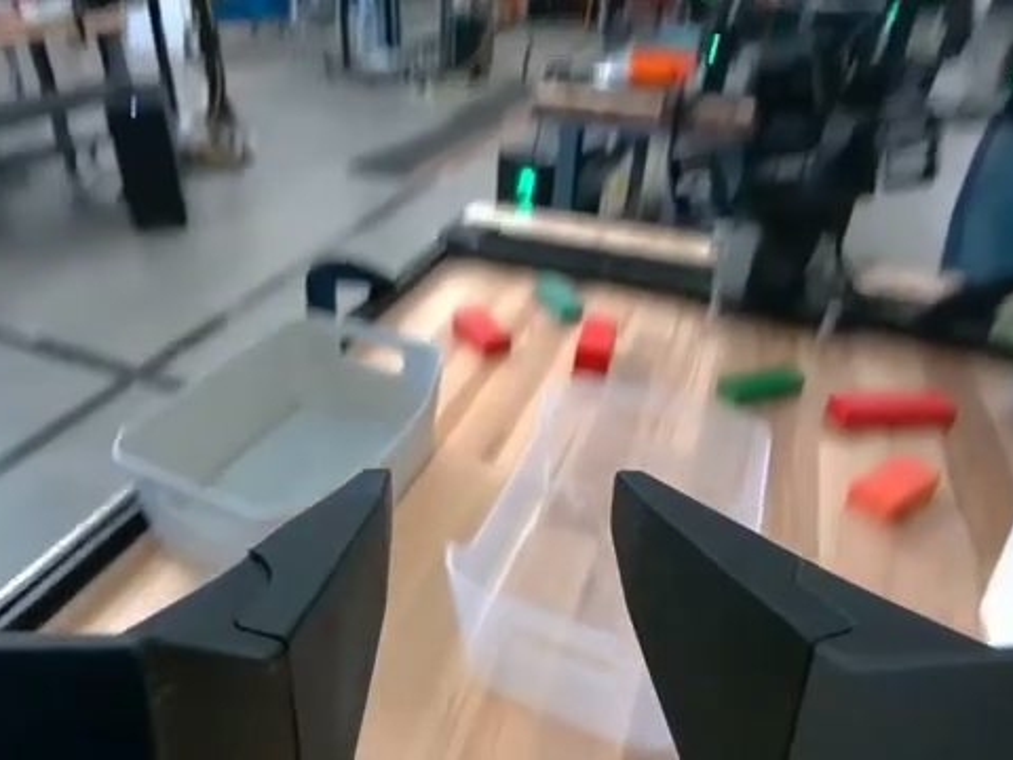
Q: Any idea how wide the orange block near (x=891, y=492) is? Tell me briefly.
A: Probably around 34 mm.
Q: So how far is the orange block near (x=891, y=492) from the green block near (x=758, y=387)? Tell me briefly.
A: They're about 139 mm apart.
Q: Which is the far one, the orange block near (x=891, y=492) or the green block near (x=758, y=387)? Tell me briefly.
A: The green block is the farther one.
